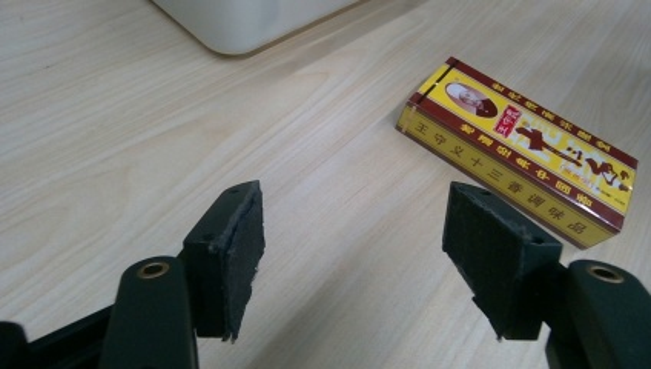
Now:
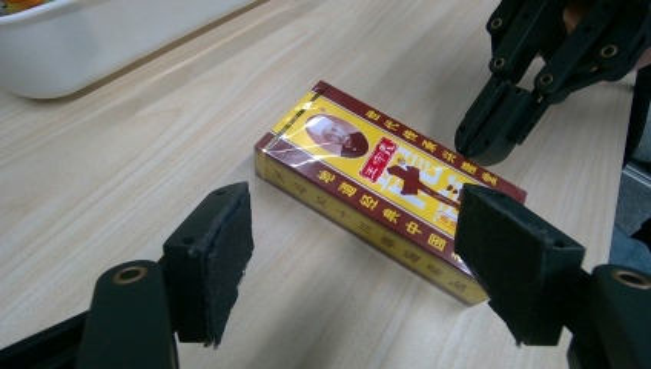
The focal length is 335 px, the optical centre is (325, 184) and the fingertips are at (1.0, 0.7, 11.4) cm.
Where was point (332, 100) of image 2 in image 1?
[464, 73]
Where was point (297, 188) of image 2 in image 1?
[436, 139]
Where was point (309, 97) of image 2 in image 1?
[444, 68]
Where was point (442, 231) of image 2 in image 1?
[567, 180]
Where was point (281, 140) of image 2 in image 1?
[427, 99]
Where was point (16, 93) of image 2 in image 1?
[209, 47]
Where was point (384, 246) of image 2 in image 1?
[509, 192]
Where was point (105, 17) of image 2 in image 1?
out of view
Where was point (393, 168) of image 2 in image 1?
[520, 129]
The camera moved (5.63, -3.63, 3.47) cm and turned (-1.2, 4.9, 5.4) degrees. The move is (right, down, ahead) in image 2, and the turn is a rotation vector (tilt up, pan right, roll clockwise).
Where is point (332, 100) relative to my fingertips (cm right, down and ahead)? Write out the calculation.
Same point in image 1: (464, 73)
Lens distortion: small
Corrected for the turn = (464, 73) rotated by (1.2, -4.9, -5.4) degrees = (421, 58)
Disparity in x = 421 - 332 = 89 px
Pixels from centre = 421 - 325 = 96 px
Depth = (focal length * move right - pixels from centre * move ahead) / disparity = (335 * 5.63 - 96 * 3.47) / 89 = (1886.05 - 333.12) / 89 = 1552.93 / 89 = 17.4 cm
Right of the camera = (x - centre x) * depth / focal length = (332 - 325) * 17.4 / 335 = 0.4 cm
Down from the camera = (y - centre y) * depth / focal length = (100 - 184) * 17.4 / 335 = -4.4 cm
From the fingertips = (right, down, depth) - fingertips = (0.4, -4.4, 17.4) - (1.0, 0.7, 11.4) = (-0.6, -5.1, 6.0) cm
Between the fingers? no
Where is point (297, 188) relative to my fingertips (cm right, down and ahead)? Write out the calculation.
Same point in image 1: (436, 139)
Lens distortion: small
Corrected for the turn = (436, 139) rotated by (1.2, -4.9, -5.4) degrees = (400, 124)
Disparity in x = 400 - 297 = 103 px
Pixels from centre = 400 - 325 = 75 px
Depth = (focal length * move right - pixels from centre * move ahead) / disparity = (335 * 5.63 - 75 * 3.47) / 103 = (1886.05 - 260.25) / 103 = 1625.8 / 103 = 15.8 cm
Right of the camera = (x - centre x) * depth / focal length = (297 - 325) * 15.8 / 335 = -1.3 cm
Down from the camera = (y - centre y) * depth / focal length = (188 - 184) * 15.8 / 335 = 0.2 cm
From the fingertips = (right, down, depth) - fingertips = (-1.3, 0.2, 15.8) - (1.0, 0.7, 11.4) = (-2.3, -0.5, 4.4) cm
Between the fingers? no
